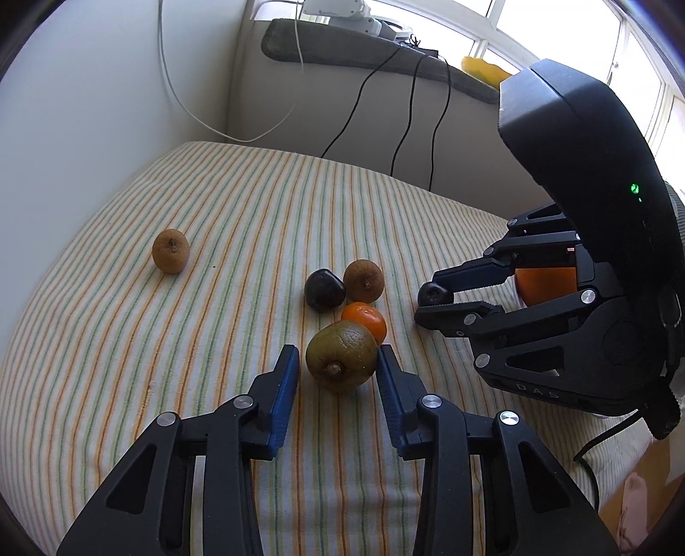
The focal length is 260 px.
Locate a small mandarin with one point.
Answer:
(366,319)

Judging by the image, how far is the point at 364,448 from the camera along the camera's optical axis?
0.102 meters

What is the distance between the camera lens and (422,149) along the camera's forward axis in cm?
40.4

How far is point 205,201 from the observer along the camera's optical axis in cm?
19.0

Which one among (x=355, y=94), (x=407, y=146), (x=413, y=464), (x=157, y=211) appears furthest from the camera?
(x=407, y=146)

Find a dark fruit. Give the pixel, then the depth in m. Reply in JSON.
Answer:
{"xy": [323, 289], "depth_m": 0.143}

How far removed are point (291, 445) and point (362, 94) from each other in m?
0.445

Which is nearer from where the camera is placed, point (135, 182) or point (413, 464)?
point (413, 464)

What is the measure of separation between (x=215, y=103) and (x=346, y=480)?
1.549ft

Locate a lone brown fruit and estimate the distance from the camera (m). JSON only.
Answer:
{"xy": [171, 250], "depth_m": 0.129}

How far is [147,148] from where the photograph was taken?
0.200m

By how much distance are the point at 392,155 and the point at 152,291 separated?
41.6cm

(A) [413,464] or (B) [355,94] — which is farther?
(B) [355,94]

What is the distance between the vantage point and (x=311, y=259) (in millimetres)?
177

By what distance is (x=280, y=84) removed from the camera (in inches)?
12.93

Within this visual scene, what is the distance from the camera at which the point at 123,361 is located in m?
0.094

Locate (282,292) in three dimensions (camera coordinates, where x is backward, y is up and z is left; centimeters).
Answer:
(-15.2, -0.5, 3.2)

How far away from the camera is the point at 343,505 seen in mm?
81

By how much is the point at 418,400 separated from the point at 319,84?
43.8 centimetres

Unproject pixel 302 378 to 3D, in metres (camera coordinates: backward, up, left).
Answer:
(-0.120, -0.046, 0.017)

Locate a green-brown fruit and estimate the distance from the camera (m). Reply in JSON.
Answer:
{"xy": [343, 357], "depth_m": 0.104}
